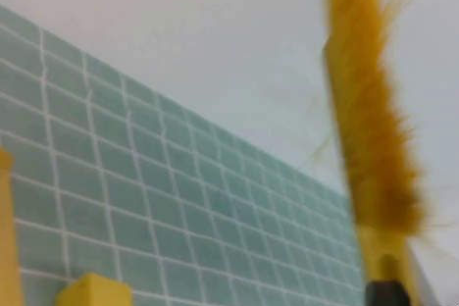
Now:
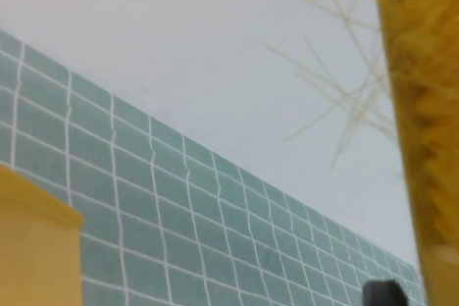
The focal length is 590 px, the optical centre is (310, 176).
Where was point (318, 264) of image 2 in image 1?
[270, 206]
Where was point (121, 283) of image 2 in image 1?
[58, 226]
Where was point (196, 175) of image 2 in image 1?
[138, 115]
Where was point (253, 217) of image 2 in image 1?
[201, 159]
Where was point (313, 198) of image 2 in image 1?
[264, 140]
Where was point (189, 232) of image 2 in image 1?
[132, 174]
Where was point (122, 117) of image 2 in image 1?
[53, 52]
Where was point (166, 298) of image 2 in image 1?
[108, 240]
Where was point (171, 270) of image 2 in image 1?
[113, 212]
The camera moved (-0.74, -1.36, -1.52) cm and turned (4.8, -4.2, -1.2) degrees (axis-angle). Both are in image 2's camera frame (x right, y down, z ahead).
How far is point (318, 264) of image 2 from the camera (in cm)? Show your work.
Same point in image 1: (270, 206)
Lens distortion: small
With the camera's turn undone = (270, 206) rotated by (-4.8, 4.2, 1.2) degrees = (312, 255)
Shift in y = 255 - 264 = -9 px, too small to triangulate
Estimated depth ≈ 81.7 cm
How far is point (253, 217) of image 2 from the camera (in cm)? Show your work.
Same point in image 1: (201, 159)
Lens distortion: small
With the camera's turn undone = (201, 159) rotated by (-4.8, 4.2, 1.2) degrees = (245, 207)
Shift in y = 207 - 217 = -10 px
Pixels from centre = 207 - 176 = 31 px
Depth = (focal length · move down - pixels from centre · move ahead) / shift = (590 · (-1.36) - 31 · (-1.52)) / (-10) = (-802.4 - (-47.12)) / (-10) = -755.28 / (-10) = 75.5 cm
